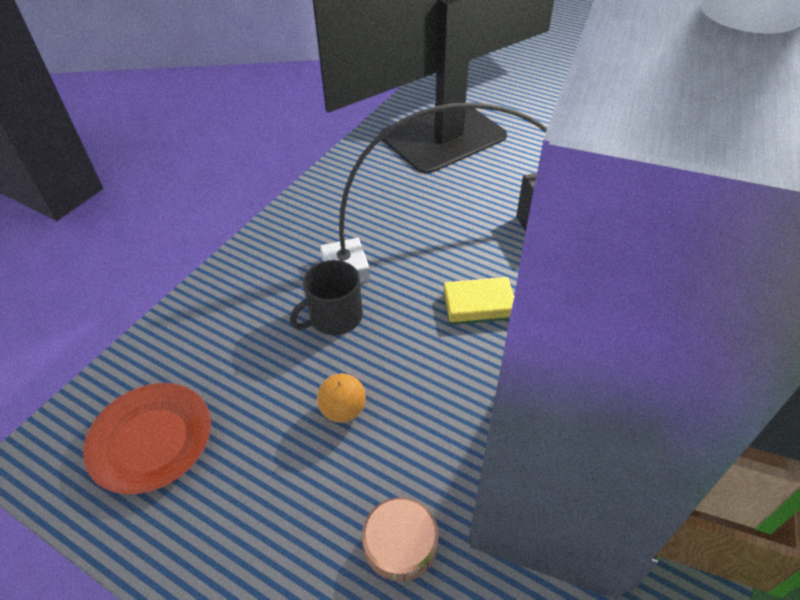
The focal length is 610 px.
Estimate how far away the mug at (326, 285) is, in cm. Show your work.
Actual span: about 11.0 cm
Edge pixels: (326, 260), (326, 334)
Span in pixels = 334 - 260 = 74 px
Depth = focal length * actual span / span in pixels = 610 * 11.0 / 74 = 90.7 cm
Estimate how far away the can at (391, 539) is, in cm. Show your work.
Actual span: about 8.3 cm
Edge pixels: (362, 539), (437, 539)
Span in pixels = 437 - 362 = 75 px
Depth = focal length * actual span / span in pixels = 610 * 8.3 / 75 = 67.5 cm
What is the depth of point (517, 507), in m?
0.590
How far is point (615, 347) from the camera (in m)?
0.384
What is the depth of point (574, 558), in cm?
62.8
